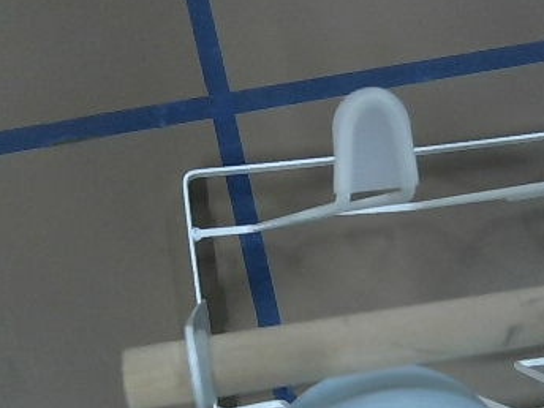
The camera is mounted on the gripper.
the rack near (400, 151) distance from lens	0.178 m
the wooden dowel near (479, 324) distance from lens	0.158 m
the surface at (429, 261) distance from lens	0.336 m
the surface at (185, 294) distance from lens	0.328 m
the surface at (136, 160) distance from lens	0.334 m
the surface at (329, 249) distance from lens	0.334 m
